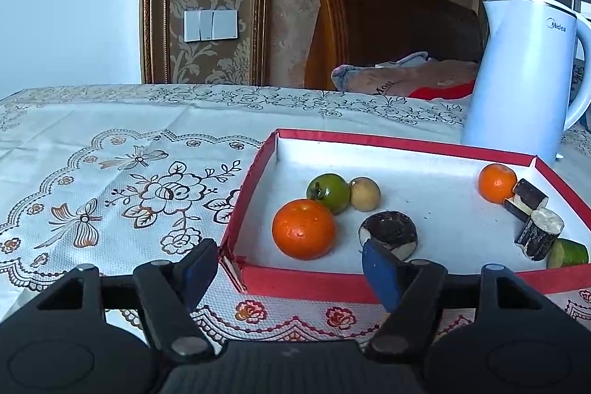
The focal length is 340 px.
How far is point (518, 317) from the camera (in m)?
0.060
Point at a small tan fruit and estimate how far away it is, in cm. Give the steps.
Position in the image: (365, 194)
Opposite edges: (350, 194), (381, 194)
Span in pixels = 381 - 350 = 31 px
Real span ≈ 2.6 cm
Depth = focal length · real span / span in pixels = 340 · 2.6 / 31 = 28.5 cm
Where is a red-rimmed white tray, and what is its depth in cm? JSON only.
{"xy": [308, 282], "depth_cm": 18.2}
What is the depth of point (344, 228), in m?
0.265
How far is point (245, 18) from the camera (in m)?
1.002
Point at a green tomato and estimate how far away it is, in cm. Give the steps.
Position in the image: (329, 193)
Opposite edges: (312, 180), (350, 203)
Span in pixels = √((350 - 312)² + (203 - 180)²) = 44 px
Real span ≈ 3.7 cm
Depth = focal length · real span / span in pixels = 340 · 3.7 / 44 = 28.6 cm
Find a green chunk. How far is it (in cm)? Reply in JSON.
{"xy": [568, 253], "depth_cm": 18.8}
